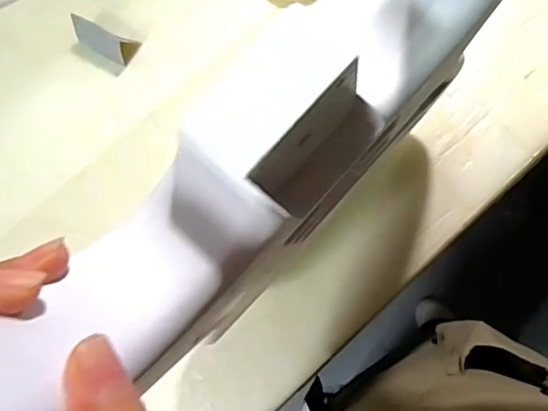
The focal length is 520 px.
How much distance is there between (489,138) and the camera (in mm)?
533

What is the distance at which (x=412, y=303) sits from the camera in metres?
1.177

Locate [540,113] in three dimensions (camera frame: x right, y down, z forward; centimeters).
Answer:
(28.8, -10.0, 52.8)

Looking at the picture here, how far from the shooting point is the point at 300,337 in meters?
0.540

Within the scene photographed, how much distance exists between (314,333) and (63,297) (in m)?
0.402

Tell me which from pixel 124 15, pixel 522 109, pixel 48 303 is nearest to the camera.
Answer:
pixel 48 303

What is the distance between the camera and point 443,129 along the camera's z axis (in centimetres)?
54.3

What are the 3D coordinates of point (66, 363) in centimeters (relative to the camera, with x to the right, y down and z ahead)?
(-5.1, 3.9, 14.2)

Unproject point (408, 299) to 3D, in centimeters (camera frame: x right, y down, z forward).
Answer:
(31.2, 20.8, 117.7)

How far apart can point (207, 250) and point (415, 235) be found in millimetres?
390

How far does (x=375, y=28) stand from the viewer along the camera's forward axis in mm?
218

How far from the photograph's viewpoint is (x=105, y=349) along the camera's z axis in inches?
5.83

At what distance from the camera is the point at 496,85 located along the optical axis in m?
0.547

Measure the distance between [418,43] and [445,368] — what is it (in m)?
0.351

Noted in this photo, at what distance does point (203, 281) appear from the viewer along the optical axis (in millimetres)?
183

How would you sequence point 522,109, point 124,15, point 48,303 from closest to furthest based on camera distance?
point 48,303, point 522,109, point 124,15

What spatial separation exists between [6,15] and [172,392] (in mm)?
476

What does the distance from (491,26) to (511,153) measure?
15.3cm

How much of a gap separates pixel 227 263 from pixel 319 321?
0.375 metres

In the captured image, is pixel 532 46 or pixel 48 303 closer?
pixel 48 303

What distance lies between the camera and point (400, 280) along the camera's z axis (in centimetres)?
52.9
